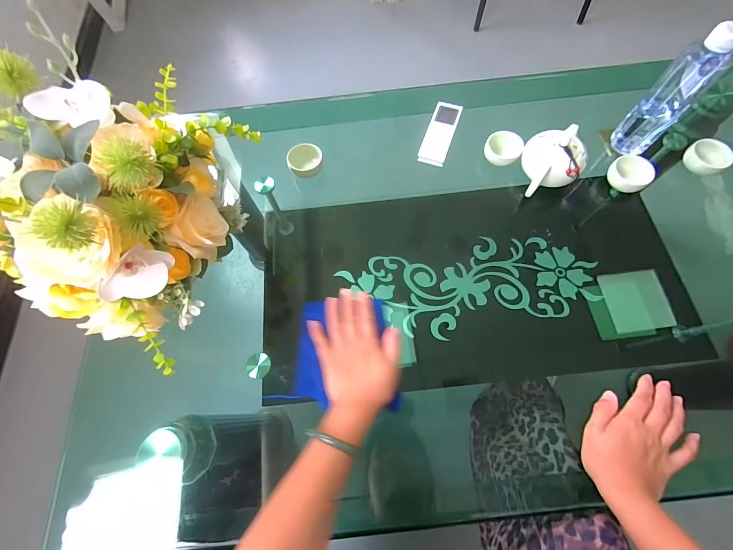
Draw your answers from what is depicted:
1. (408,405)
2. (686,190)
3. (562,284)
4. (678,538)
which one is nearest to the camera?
(678,538)

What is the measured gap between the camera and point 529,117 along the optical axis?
806 mm

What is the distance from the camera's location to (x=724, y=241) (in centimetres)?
97.2

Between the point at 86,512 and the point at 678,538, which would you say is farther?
the point at 86,512

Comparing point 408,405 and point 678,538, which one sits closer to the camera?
point 678,538

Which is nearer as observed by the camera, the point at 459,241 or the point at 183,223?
the point at 183,223

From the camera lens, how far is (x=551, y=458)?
1.620 ft

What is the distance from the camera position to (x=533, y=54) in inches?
59.87

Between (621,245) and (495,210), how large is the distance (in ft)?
0.957

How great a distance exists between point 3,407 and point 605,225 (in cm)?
160.9

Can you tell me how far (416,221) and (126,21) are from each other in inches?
71.52

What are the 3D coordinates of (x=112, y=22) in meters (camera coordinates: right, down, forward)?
(-1.182, -1.174, 1.527)

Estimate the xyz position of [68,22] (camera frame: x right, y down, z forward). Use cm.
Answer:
(-127.3, -107.7, 140.3)

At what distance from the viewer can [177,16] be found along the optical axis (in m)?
1.599

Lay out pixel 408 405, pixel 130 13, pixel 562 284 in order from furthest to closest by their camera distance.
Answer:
pixel 130 13
pixel 408 405
pixel 562 284

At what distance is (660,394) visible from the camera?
39.7cm

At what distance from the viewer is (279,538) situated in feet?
0.848

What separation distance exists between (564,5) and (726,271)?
1215 mm

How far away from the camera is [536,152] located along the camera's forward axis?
0.511 m

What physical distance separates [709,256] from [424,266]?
3.390 feet

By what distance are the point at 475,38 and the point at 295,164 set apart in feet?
5.070

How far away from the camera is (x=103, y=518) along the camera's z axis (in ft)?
3.770

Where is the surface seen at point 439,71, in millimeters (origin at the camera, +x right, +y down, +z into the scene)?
(377, -1053, 1700)
